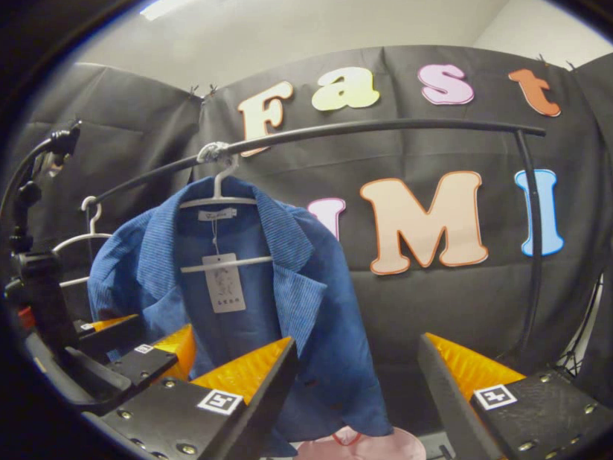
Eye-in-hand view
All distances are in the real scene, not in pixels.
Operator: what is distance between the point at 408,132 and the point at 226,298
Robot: About 69.9 cm
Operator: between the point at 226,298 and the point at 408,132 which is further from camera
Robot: The point at 408,132
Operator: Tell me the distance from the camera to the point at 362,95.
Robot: About 69.5 cm
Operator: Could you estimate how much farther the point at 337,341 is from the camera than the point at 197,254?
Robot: About 5.3 cm
